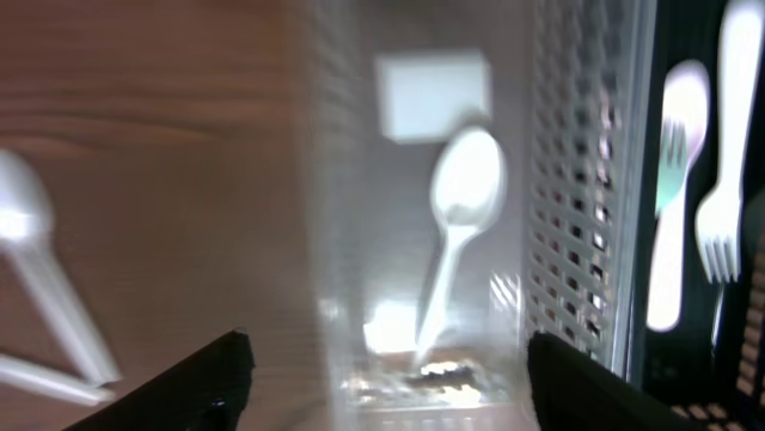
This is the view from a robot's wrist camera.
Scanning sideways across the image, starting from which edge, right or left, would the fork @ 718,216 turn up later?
left
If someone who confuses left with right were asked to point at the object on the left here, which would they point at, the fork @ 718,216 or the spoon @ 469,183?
the fork
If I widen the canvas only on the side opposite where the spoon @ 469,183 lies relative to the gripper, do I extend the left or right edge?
left
